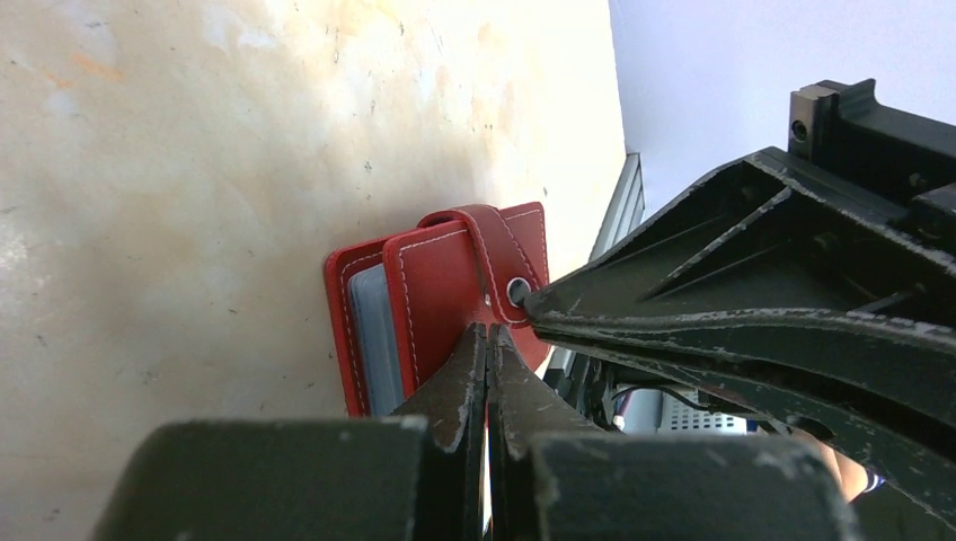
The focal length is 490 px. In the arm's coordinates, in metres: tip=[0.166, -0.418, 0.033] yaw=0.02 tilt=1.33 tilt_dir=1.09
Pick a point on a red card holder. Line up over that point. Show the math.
Red card holder: at (476, 245)
Spot straight below the gripper: (486, 333)
Offset right in the image ~ -0.010 m
Offset up in the image ~ 0.025 m
Image right, in the arm's axes = (cos(yaw), sin(yaw)) = (cos(0.02), sin(0.02)) = (1.000, 0.020)
Image up, in the arm's axes = (-sin(yaw), cos(yaw)) = (-0.020, 1.000)
Move = offset right * image right + offset up * image up = -0.010 * (1.000, 0.020) + 0.025 * (-0.020, 1.000) = (-0.011, 0.025) m
Target = tip + move = (0.166, -0.418) + (-0.011, 0.025) = (0.155, -0.393) m
Length of the move = sqrt((-0.011)**2 + 0.025**2) = 0.027 m
Lined up before the move (within 0.02 m)? 0.027 >= 0.02, so no
